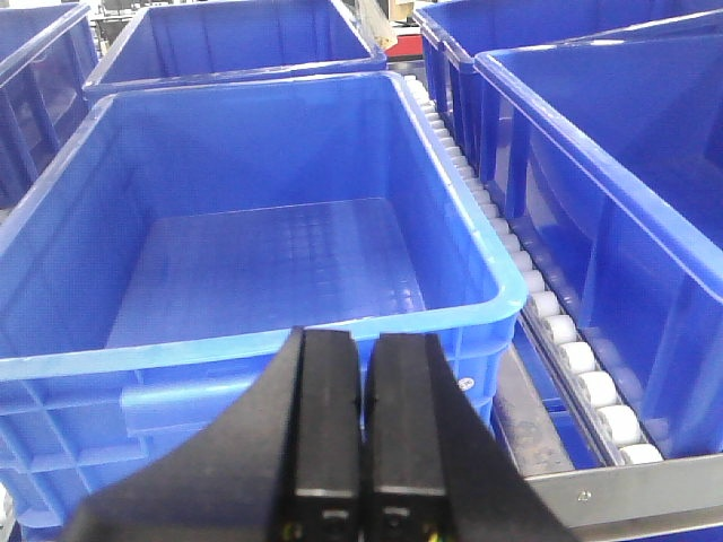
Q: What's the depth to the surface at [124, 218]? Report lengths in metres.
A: 0.582 metres
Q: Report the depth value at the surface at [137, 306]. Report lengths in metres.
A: 0.546 metres
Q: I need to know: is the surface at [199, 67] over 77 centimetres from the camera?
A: yes
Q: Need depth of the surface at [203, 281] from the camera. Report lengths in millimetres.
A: 574 millimetres
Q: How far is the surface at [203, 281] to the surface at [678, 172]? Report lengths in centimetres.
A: 62.3 centimetres
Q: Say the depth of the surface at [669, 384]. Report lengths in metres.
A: 0.369 metres
